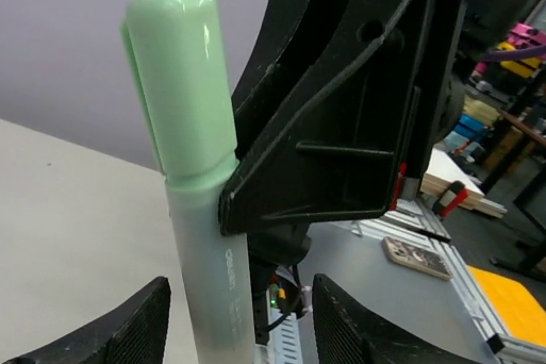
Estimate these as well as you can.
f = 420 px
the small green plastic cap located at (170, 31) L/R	left
